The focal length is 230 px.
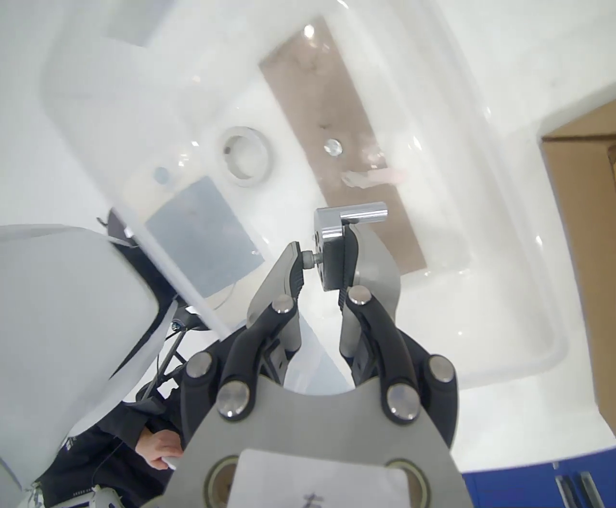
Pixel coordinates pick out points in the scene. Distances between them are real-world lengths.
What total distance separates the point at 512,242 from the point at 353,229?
0.160 metres

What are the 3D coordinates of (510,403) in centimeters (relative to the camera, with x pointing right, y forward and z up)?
(22.5, 25.6, -18.9)

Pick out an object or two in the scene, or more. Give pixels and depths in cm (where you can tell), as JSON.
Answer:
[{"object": "clear tray", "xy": [538, 308]}, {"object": "metal ring", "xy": [245, 156]}, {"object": "brown strip", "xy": [309, 92], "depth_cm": 17.8}, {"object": "grey plate", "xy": [202, 234], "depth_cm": 20.9}]

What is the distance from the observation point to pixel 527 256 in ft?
0.627

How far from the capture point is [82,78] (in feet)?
0.466

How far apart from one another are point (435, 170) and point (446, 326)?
157 mm

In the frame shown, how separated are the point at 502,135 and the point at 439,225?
77mm

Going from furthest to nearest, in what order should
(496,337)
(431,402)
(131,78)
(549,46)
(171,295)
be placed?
(171,295) > (496,337) > (131,78) > (549,46) > (431,402)

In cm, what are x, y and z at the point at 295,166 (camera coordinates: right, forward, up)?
(-1.9, 20.3, 6.8)

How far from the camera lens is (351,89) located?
0.171 metres

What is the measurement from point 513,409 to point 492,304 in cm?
16.2

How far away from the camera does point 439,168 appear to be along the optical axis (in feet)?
0.592

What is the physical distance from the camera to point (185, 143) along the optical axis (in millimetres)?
214

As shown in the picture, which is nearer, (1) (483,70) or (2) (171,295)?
(1) (483,70)

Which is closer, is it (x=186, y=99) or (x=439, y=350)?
(x=186, y=99)

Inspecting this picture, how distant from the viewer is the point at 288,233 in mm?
231

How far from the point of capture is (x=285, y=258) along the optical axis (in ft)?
0.377

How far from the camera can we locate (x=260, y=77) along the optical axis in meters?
0.181
